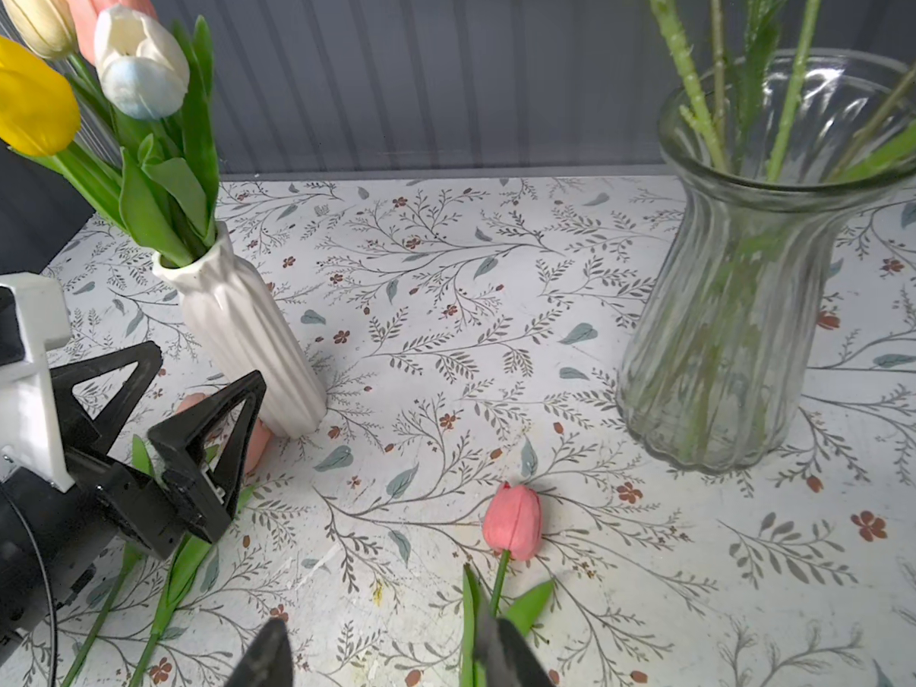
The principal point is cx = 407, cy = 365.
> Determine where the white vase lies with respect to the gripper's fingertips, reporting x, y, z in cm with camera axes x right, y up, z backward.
(-10.5, 7.2, -24.5)
